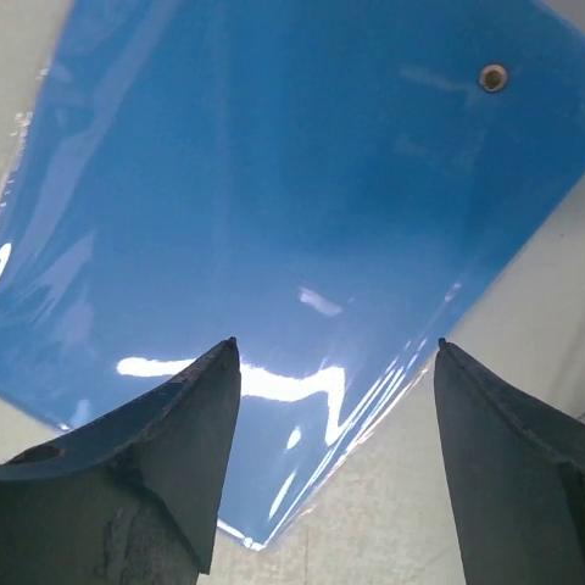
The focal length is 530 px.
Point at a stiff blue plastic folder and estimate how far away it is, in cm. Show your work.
Location: (282, 189)
Edges: (49, 67), (460, 315)
Span in pixels = √((460 − 49)² + (315 − 67)²) = 480 px
Physical span ≈ 16.4 cm
Distance from the camera = focal length × physical span ÷ span in pixels = 530 × 16.4 ÷ 480 = 18.1 cm
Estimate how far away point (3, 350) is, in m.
0.210
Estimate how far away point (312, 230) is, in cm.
18.2
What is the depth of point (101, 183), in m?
0.184
